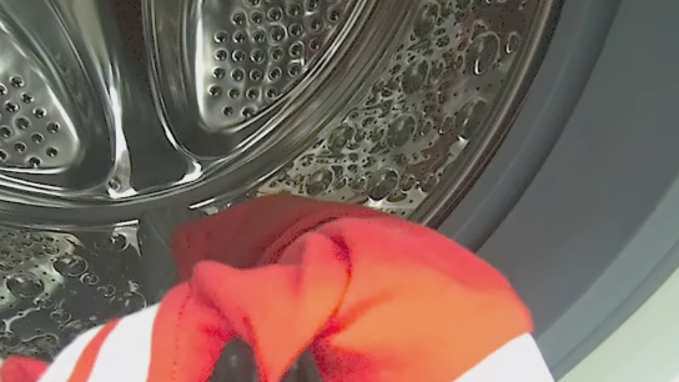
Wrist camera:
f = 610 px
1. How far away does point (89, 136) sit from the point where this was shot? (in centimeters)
About 45.0 centimeters
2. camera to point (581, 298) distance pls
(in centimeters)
About 17.9 centimeters
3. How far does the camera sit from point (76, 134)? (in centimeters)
About 44.6 centimeters
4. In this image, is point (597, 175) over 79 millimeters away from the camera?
Yes
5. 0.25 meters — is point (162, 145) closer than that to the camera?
No
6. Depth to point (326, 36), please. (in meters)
About 0.484 meters
